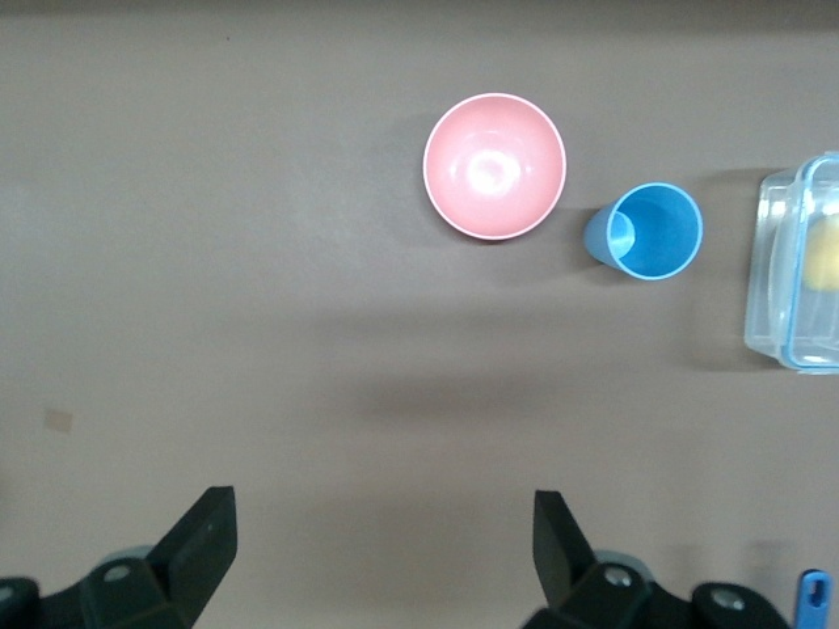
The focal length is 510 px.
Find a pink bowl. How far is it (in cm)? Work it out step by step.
Position in the image: (493, 164)
Edges: (494, 93), (494, 239)
Size in the image = 239 - 93 = 146 px
Real size: about 13.7 cm
Distance from the camera = focal length * real size / size in the image = 510 * 13.7 / 146 = 47.9 cm
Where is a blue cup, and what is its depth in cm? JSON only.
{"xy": [645, 235], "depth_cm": 51.9}
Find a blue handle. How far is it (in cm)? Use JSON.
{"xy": [814, 583], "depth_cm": 49.6}
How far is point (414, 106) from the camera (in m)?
0.525
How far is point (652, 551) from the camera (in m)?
0.588
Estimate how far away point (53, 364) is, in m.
0.551
